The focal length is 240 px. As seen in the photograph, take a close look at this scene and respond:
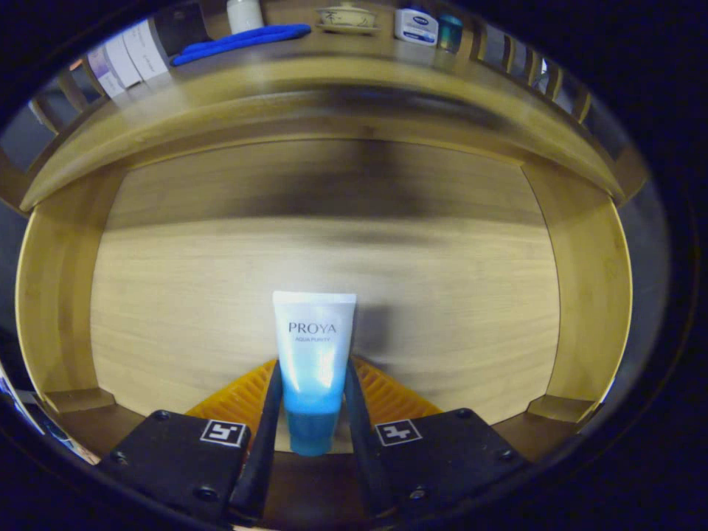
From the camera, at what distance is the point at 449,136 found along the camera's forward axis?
18.3cm

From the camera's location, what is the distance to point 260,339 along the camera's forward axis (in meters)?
0.144

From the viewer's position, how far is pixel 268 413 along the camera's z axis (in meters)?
0.079

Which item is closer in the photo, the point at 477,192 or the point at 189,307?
the point at 189,307

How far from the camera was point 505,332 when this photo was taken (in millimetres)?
163

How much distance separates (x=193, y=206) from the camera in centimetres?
16.4

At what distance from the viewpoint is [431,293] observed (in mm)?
165

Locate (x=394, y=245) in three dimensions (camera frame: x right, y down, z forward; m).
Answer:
(0.030, -0.016, 0.172)

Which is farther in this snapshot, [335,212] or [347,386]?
[335,212]

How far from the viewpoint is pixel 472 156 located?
8.28 inches

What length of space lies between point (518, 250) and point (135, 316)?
0.351 metres

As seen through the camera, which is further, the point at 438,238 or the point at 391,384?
the point at 438,238

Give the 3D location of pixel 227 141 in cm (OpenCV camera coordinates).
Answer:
(-11.6, -14.0, 17.6)

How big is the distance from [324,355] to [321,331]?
0.016 metres

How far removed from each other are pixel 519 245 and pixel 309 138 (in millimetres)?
231

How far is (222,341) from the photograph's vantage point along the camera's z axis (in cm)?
14.0

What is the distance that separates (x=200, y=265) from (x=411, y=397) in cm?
17.2

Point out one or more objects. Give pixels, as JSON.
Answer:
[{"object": "white bottle", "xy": [244, 14]}, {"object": "tabletop", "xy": [310, 77]}, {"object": "small lidded dish", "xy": [346, 18]}, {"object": "teal container", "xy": [449, 33]}, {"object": "open wooden drawer", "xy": [60, 296]}, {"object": "white-and-blue jar", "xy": [416, 27]}]
